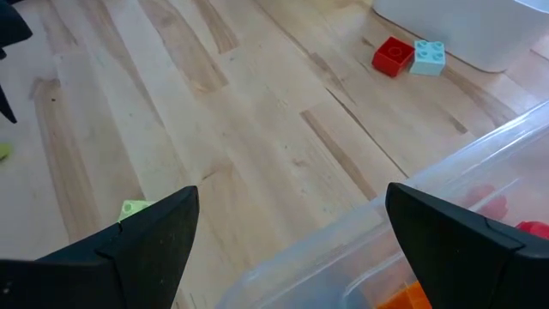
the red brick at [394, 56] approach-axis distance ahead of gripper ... 22.4 cm
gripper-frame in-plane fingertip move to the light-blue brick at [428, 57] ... 15.7 cm right, 4.8 cm up
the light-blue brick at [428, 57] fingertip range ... 27.7 cm
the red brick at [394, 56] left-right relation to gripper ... right
